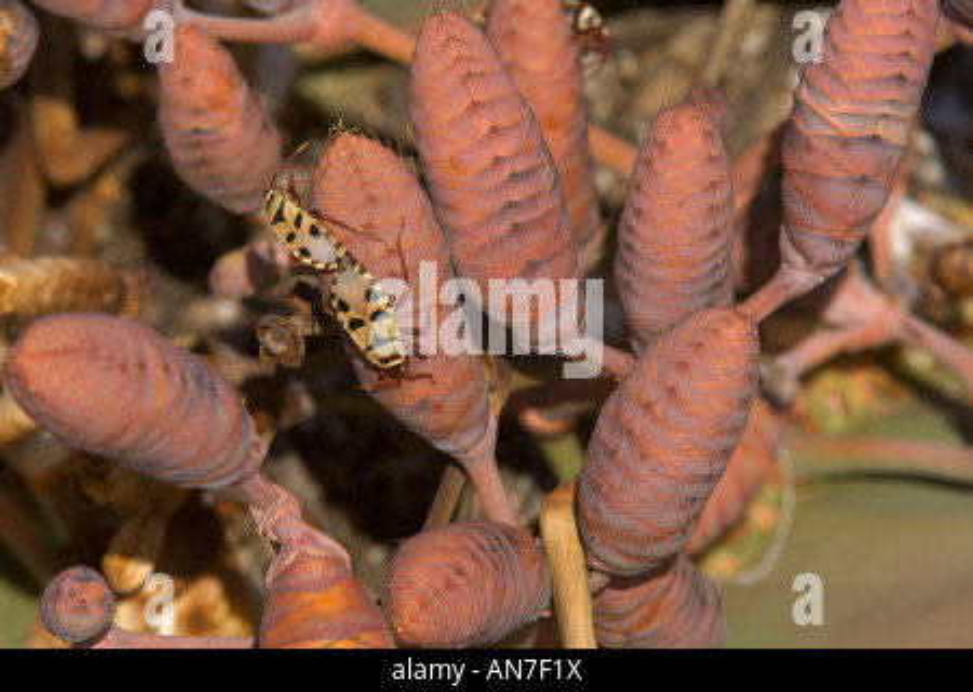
between the elongated cone at (418, 308) and point (870, 578) which is further from camera
a. the elongated cone at (418, 308)
b. point (870, 578)
Answer: b. point (870, 578)
the depth at point (29, 504)?
a. 11.4 in
b. 20.1 in
c. 6.5 in
d. 35.3 in
Answer: a. 11.4 in
Tell me if point (132, 396) is beyond 5.3 in from the camera.
a. Yes
b. No
Answer: a. Yes
What's the distance from my viewpoint to point (504, 595)?
a. 4.8 in
b. 8.2 in
Answer: b. 8.2 in
